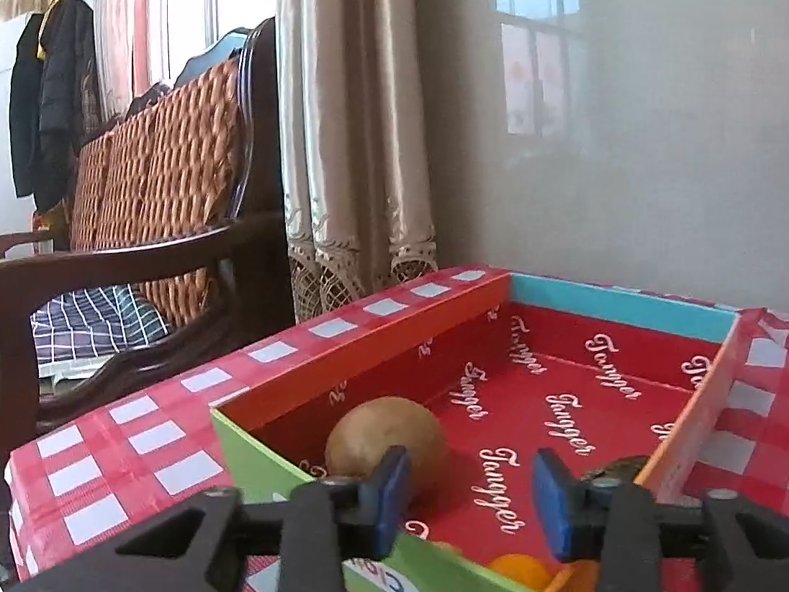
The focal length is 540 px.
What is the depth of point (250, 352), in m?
0.416
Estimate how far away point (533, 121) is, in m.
0.581
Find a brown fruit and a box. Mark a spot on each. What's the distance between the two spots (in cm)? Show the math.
Brown fruit: pixel (383, 423), depth ≈ 22.8 cm
Box: pixel (519, 361), depth ≈ 37.2 cm
Difference across the image ≈ 7.4 cm
Depth difference = 37.2 − 22.8 = 14.4 cm
Straight-line distance = √(difference across the image² + depth difference²) = √(7.4² + 14.4²) = 16.2 cm
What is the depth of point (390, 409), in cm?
23.6
